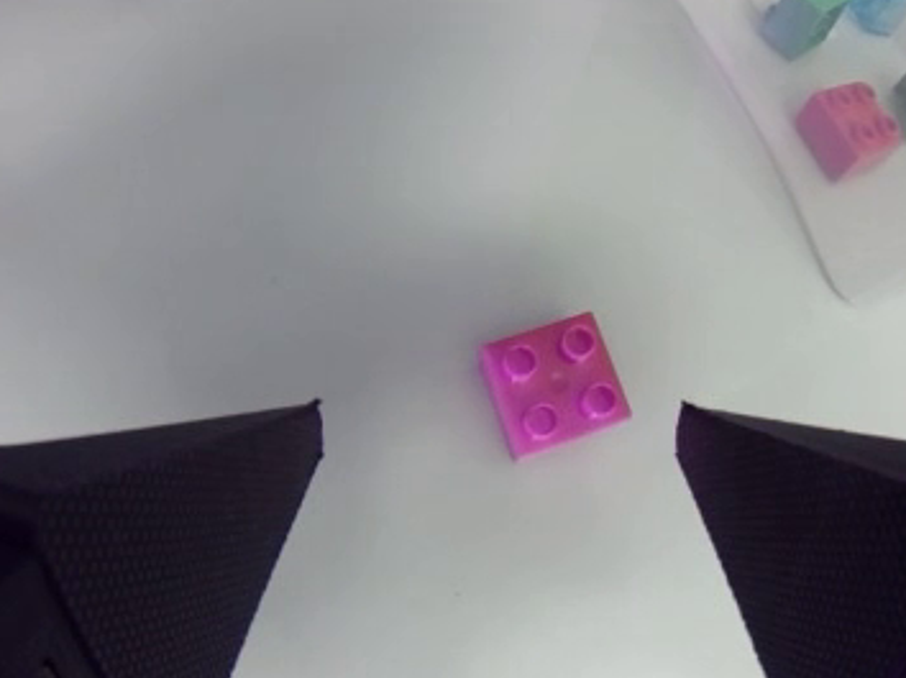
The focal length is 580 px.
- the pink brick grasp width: 0.033 meters
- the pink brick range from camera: 0.148 meters
